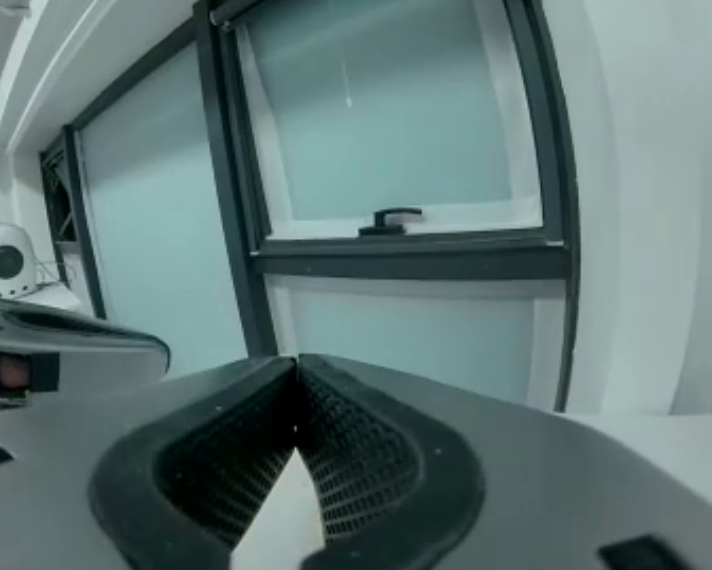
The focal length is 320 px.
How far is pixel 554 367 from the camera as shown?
77.9 centimetres

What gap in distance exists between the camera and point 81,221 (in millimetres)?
1677

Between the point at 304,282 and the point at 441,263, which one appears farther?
the point at 304,282

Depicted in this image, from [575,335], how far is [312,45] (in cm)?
94.6

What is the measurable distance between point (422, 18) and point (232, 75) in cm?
59.5

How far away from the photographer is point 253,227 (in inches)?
37.76

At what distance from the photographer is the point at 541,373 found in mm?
804

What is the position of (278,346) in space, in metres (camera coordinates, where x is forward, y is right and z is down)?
(1.160, -0.273, 0.229)

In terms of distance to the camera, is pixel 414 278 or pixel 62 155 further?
pixel 62 155

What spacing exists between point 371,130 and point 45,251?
3.11 m

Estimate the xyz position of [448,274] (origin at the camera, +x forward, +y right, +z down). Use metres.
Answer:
(0.751, 0.213, -0.021)

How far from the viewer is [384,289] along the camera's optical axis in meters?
0.91

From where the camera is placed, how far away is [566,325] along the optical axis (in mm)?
694

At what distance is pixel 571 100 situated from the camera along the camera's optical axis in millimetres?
449

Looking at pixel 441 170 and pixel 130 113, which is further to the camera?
pixel 130 113

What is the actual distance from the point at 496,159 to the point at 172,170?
1190 millimetres

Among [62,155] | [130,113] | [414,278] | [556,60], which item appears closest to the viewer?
[556,60]

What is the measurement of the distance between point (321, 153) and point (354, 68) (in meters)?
0.25

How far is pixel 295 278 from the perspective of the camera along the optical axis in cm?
103.9

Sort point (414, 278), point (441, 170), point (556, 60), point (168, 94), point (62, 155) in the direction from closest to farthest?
point (556, 60), point (441, 170), point (414, 278), point (168, 94), point (62, 155)

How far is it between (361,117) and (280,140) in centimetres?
27.4

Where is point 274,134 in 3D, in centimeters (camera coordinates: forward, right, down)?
(86.7, -23.9, -45.0)

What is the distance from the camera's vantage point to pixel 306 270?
36.54 inches
